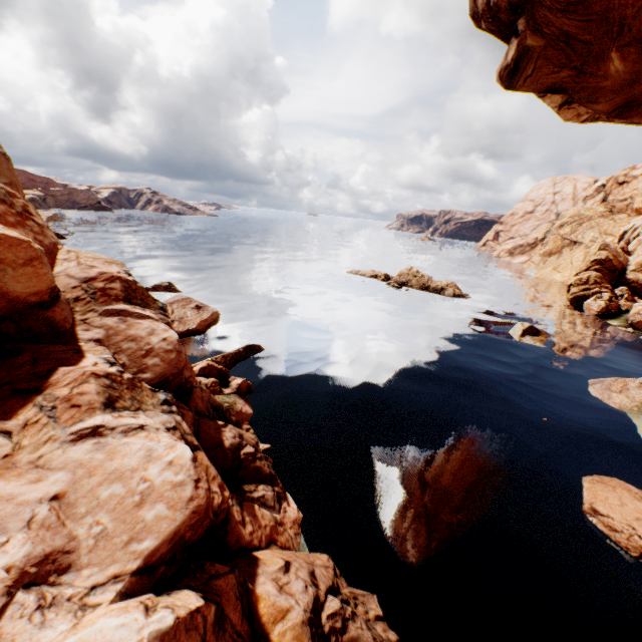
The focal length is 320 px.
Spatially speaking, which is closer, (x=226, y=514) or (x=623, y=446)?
(x=226, y=514)

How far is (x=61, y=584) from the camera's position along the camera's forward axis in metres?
3.98

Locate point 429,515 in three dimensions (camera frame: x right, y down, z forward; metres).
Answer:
(3.47, 6.18, 10.23)

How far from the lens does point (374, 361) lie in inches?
808

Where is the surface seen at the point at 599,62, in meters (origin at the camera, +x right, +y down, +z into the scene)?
(14.23, -13.20, 16.41)

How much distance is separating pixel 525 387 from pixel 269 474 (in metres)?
16.5

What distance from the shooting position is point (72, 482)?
4879 millimetres

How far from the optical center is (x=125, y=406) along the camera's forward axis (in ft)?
20.6

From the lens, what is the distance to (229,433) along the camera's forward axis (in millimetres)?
10219

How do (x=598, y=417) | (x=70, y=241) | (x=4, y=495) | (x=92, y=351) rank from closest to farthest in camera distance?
(x=4, y=495)
(x=92, y=351)
(x=598, y=417)
(x=70, y=241)

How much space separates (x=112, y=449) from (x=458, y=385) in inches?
691

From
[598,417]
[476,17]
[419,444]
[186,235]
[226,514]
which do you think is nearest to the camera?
[226,514]

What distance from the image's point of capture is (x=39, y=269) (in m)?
7.23

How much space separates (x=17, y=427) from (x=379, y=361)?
57.9 ft

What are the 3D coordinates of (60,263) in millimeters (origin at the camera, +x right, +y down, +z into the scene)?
(-7514, -1665, 9266)

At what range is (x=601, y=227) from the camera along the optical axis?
6353 centimetres

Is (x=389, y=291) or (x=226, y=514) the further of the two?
(x=389, y=291)

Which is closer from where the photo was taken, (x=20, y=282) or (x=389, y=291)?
(x=20, y=282)

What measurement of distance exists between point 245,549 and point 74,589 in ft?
13.3

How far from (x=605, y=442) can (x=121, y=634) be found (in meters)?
19.0

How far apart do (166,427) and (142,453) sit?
108 centimetres

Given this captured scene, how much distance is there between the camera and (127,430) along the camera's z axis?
564 cm

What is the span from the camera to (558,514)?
10.7 m
